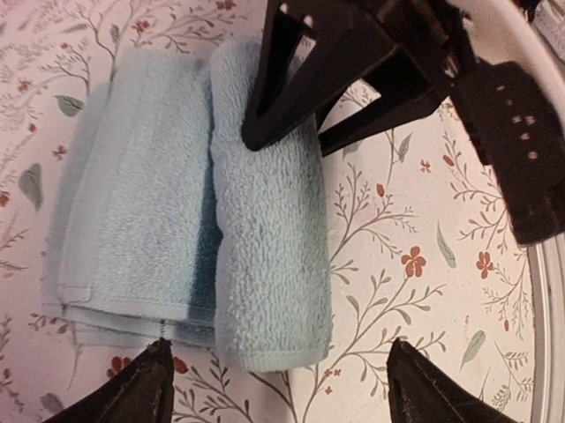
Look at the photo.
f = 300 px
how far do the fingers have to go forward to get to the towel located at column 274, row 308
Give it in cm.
1.1 cm
